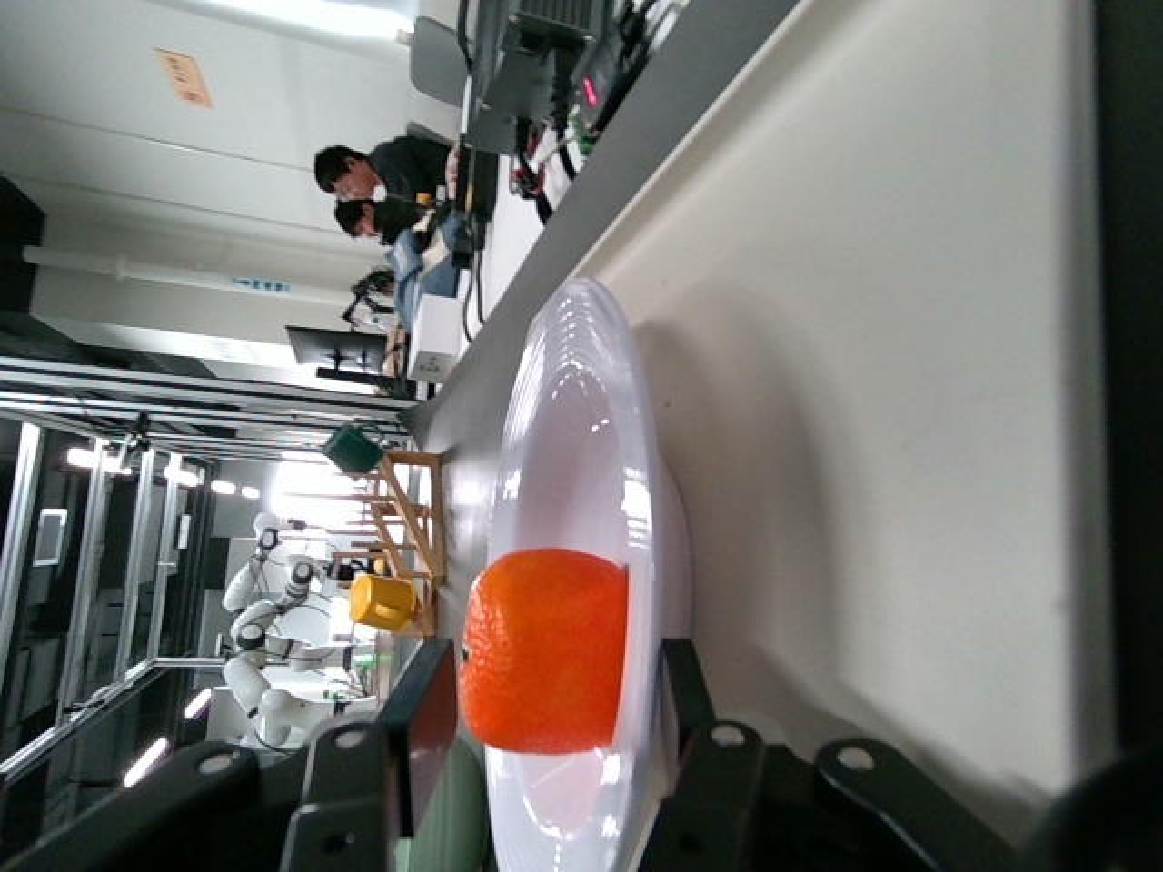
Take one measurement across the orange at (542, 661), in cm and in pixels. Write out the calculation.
Actual size ≈ 6.2 cm
Opposite edges: (535, 753), (551, 548)
Size in pixels = sqrt((551 - 535)^2 + (753 - 548)^2) = 206 px
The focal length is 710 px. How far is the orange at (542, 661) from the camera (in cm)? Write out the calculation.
Depth = focal length * actual size / size in pixels = 710 * 6.2 / 206 = 21.4 cm
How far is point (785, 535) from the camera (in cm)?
16.9
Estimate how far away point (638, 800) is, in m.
0.155
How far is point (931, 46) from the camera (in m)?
0.139
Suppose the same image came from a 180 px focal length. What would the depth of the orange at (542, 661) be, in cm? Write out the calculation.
Depth = focal length * actual size / size in pixels = 180 * 6.2 / 206 = 5.4 cm
